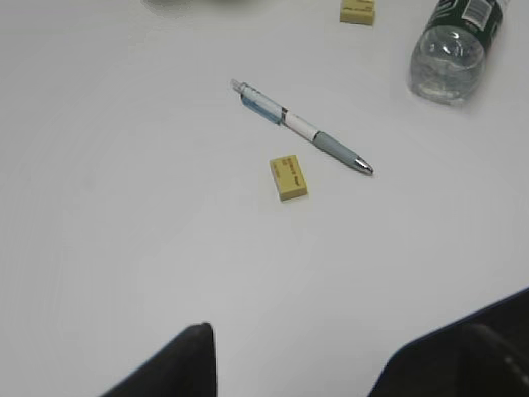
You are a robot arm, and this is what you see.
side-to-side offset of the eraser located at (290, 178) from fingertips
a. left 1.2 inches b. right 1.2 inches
a. left 1.2 inches
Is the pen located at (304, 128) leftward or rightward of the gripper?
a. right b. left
b. left
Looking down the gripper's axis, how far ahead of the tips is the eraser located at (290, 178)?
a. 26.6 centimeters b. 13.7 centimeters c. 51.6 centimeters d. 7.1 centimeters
a. 26.6 centimeters
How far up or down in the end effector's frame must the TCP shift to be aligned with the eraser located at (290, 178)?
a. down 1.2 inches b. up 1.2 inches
a. down 1.2 inches
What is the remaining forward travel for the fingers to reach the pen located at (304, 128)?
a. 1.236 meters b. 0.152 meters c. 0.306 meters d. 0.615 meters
c. 0.306 meters
